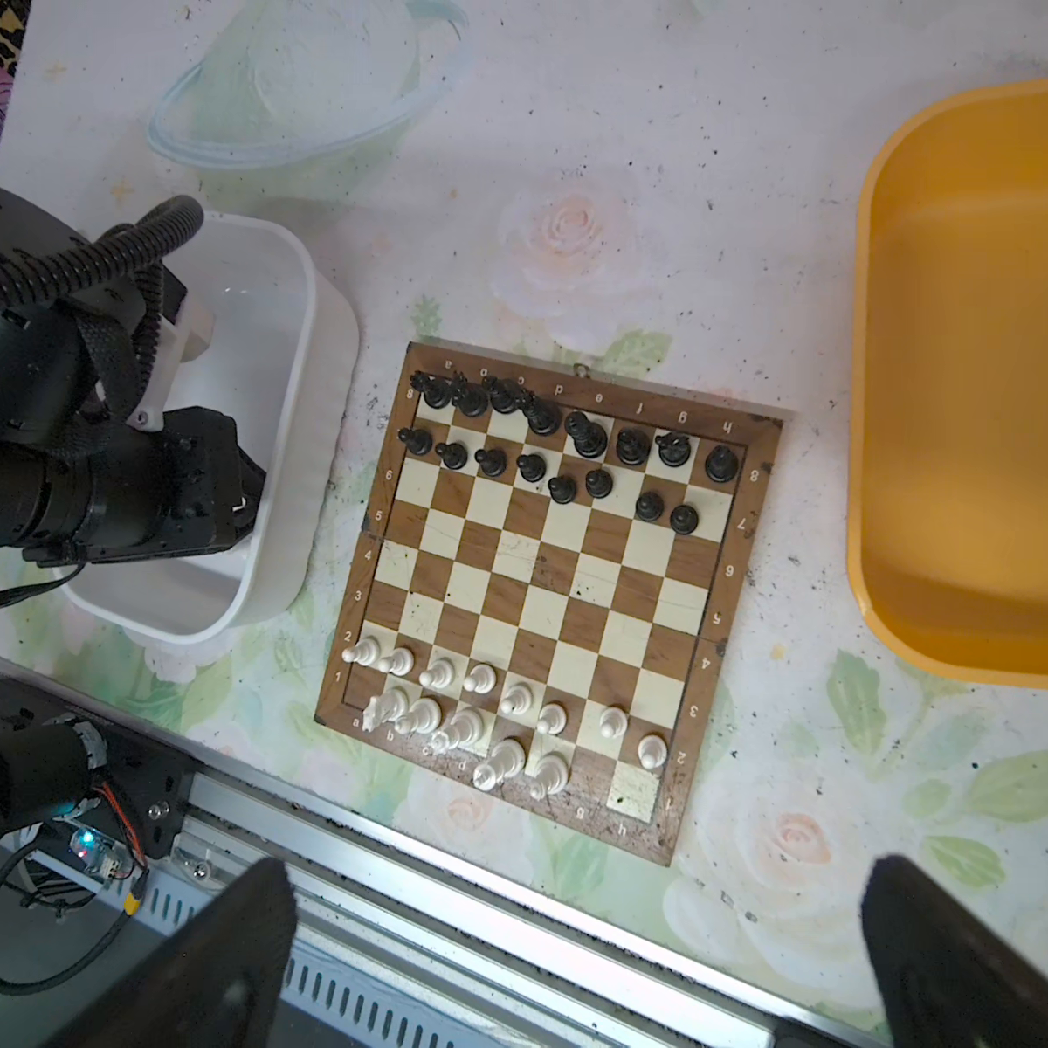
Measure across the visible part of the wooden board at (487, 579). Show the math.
Actual size ≈ 23.8 cm
Edges: (357, 547), (727, 640)
Apparent size = √((727 - 357)² + (640 - 547)²) = 382 px
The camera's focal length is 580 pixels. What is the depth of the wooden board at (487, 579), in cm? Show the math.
Distance = focal length · actual size / apparent size = 580 · 23.8 / 382 = 36.1 cm
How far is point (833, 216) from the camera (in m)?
0.336
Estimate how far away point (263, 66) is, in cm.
44.4
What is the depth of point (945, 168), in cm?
29.6
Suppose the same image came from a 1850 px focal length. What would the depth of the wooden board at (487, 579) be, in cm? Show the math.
Distance = focal length · actual size / apparent size = 1850 · 23.8 / 382 = 115.3 cm
